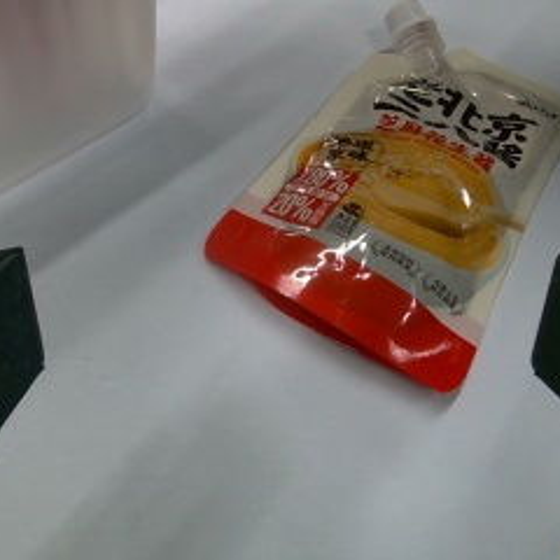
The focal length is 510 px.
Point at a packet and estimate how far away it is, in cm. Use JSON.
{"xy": [369, 232], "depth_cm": 16.1}
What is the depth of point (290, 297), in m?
0.15
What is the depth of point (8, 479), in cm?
13.4
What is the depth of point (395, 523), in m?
0.14
